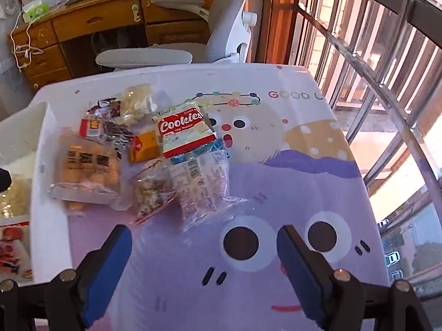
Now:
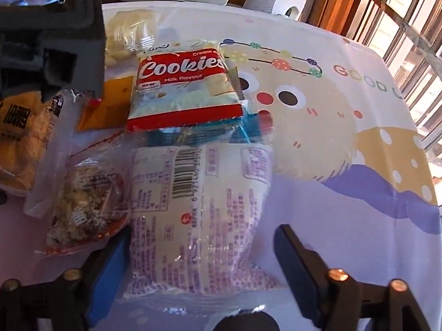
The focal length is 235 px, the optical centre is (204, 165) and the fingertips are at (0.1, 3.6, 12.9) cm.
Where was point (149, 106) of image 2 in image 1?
[171, 145]
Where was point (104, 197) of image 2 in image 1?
[163, 188]
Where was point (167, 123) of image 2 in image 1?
[181, 151]
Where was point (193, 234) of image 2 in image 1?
[204, 186]
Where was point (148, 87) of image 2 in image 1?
[168, 135]
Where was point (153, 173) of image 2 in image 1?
[181, 173]
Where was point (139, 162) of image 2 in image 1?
[173, 171]
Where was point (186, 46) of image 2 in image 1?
[179, 109]
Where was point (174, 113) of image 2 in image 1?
[184, 145]
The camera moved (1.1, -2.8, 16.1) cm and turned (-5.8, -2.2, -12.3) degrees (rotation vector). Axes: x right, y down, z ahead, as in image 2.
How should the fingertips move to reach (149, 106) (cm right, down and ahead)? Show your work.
Same point in image 1: (171, 145)
Lens distortion: small
Without the rotation = (171, 145) rotated by (5.8, 2.2, 12.3) degrees = (187, 115)
Parallax in x = 187 − 149 = 38 px
Pixels from centre = 187 − 204 = -17 px
Depth = (focal length × move right − pixels from centre × move ahead) ÷ parallax = (235 × 1.1 − (-17) × 16.1) ÷ 38 = (258.5 − (-273.7)) ÷ 38 = 532.2 ÷ 38 = 14.0 cm
Right of the camera ≈ -3.4 cm
Down from the camera ≈ -3.7 cm
From the fingertips = (right, down, depth) − fingertips = (-3.4, -3.7, 14.0) − (0.1, 3.6, 12.9) = (-3.5, -7.3, 1.1) cm
If I closed now, would that point be between the fingertips? no
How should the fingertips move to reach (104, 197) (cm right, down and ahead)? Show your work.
Same point in image 1: (163, 188)
Lens distortion: small
Without the rotation = (163, 188) rotated by (5.8, 2.2, 12.3) degrees = (171, 156)
Parallax in x = 171 − 104 = 67 px
Pixels from centre = 171 − 204 = -33 px
Depth = (focal length × move right − pixels from centre × move ahead) ÷ parallax = (235 × 1.1 − (-33) × 16.1) ÷ 67 = (258.5 − (-531.3)) ÷ 67 = 789.8 ÷ 67 = 11.8 cm
Right of the camera ≈ -5.4 cm
Down from the camera ≈ 1.7 cm
From the fingertips = (right, down, depth) − fingertips = (-5.4, 1.7, 11.8) − (0.1, 3.6, 12.9) = (-5.5, -1.9, -1.1) cm
If I closed now, would that point be between the fingertips? no
